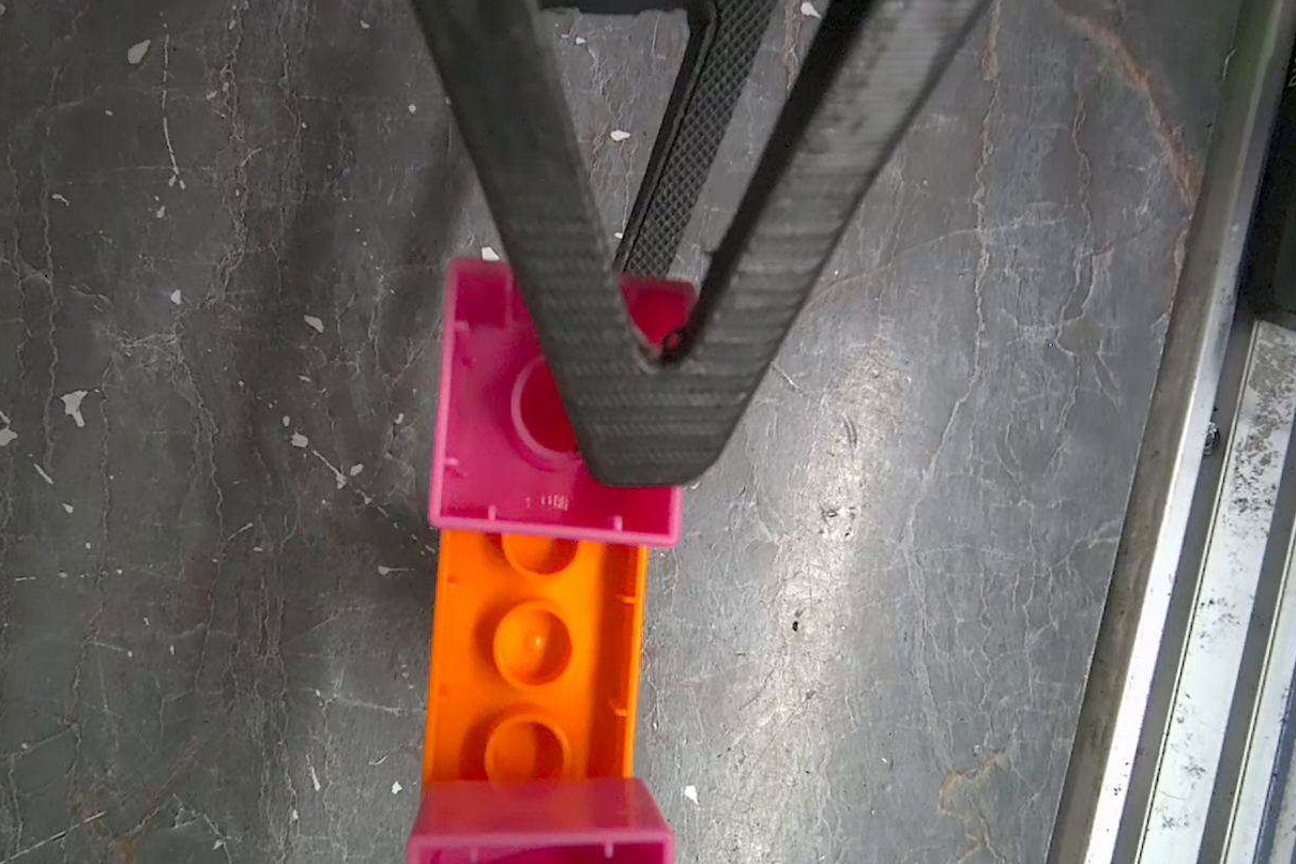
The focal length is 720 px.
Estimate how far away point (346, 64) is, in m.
0.238
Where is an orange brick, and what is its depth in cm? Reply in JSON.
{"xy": [540, 603], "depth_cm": 9.7}
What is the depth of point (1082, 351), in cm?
24.9
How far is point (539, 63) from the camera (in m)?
0.063
